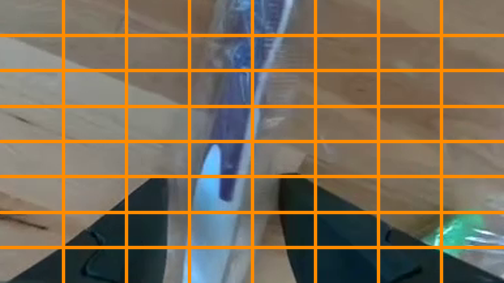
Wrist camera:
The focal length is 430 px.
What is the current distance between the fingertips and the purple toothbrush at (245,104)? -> 2.8 cm.
